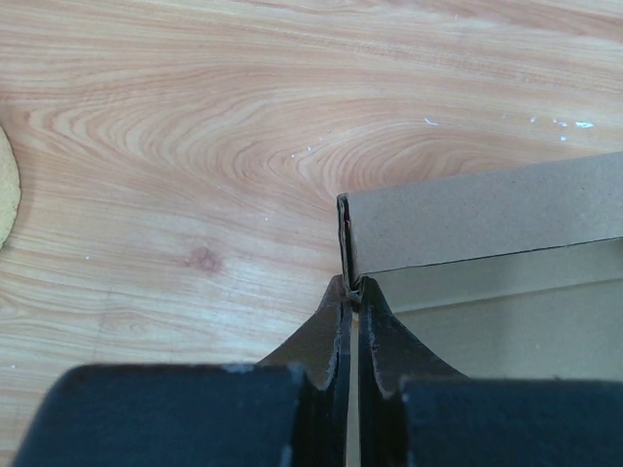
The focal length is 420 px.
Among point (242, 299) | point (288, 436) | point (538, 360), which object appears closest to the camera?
point (288, 436)

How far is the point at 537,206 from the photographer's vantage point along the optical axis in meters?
0.099

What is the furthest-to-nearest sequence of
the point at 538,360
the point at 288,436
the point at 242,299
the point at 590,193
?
1. the point at 242,299
2. the point at 538,360
3. the point at 590,193
4. the point at 288,436

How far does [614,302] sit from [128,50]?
9.94 inches

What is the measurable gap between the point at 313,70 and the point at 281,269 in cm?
9.8

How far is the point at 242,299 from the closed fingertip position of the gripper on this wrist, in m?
0.070

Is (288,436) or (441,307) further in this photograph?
(441,307)

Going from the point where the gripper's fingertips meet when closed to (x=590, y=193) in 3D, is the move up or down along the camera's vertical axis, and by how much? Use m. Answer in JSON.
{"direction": "up", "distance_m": 0.029}

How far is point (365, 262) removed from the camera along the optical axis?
104 millimetres

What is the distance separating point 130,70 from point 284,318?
139 millimetres

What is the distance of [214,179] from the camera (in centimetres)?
20.5

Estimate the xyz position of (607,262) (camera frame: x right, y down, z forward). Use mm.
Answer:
(130, 13, 170)

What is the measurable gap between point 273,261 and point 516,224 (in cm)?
12.3

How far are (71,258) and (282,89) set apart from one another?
12.5cm

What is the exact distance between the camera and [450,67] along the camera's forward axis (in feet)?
0.670

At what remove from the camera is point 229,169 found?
0.205 meters

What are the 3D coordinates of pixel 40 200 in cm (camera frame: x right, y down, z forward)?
(-12.4, -1.5, 20.7)

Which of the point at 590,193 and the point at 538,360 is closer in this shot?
the point at 590,193

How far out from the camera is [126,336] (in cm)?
20.0

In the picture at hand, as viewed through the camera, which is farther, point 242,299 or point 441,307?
point 242,299

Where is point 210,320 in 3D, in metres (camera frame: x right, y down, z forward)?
(-0.046, 0.040, 0.199)

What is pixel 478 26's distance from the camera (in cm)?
20.6

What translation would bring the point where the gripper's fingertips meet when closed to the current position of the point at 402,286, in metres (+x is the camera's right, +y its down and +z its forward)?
(0.025, 0.004, 0.034)

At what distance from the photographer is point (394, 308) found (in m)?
0.182

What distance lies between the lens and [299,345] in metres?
0.087

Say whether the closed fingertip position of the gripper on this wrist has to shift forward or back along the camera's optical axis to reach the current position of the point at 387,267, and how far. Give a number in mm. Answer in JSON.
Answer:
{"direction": "back", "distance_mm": 46}
